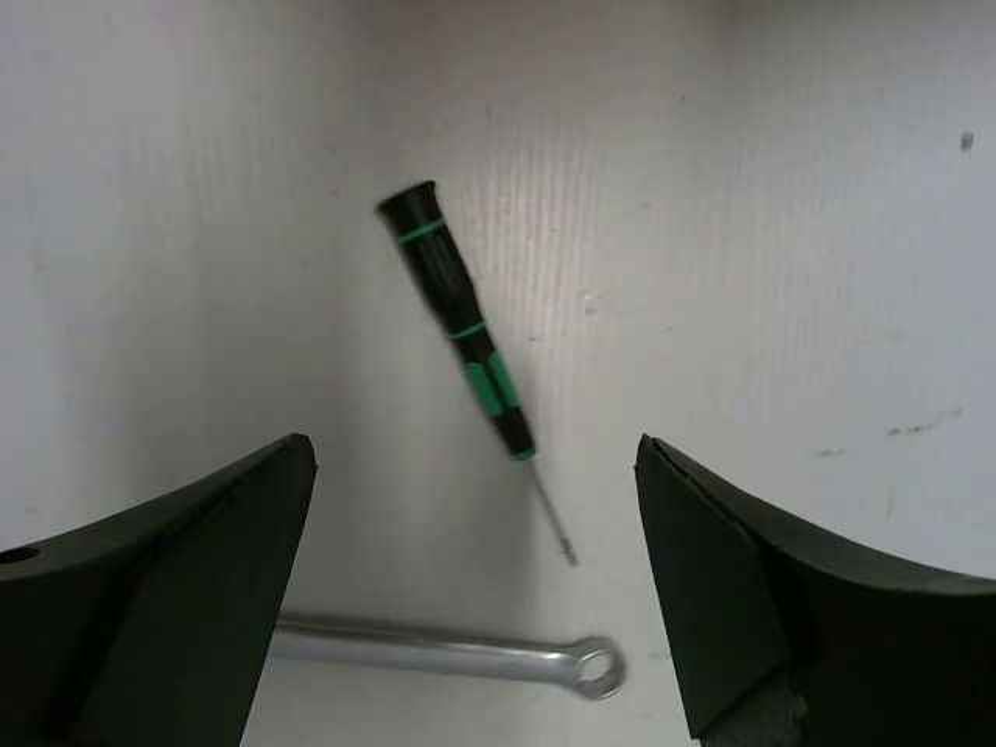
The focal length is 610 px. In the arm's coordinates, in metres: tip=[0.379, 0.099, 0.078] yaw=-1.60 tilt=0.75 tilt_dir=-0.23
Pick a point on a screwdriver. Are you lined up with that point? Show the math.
Screwdriver: pixel (413, 213)
Going straight down, the gripper lands at: (446, 401)
Gap right in the image ≈ -0.011 m
Gap up in the image ≈ 0.062 m
Image right, in the arm's axes = (cos(yaw), sin(yaw)) = (cos(-1.60), sin(-1.60)) = (-0.029, -1.000)
Image up, in the arm's axes = (-sin(yaw), cos(yaw)) = (1.000, -0.029)
Move = gap right × image right + gap up × image up = -0.011 × (-0.029, -1.000) + 0.062 × (1.000, -0.029) = (0.062, 0.009) m
Goal = tip + move = (0.379, 0.099) + (0.062, 0.009) = (0.441, 0.108) m
Length of the move = √(0.062² + 0.009²) = 0.063 m
Lined up (within 0.02 m)? 0.063 ≥ 0.02, so no
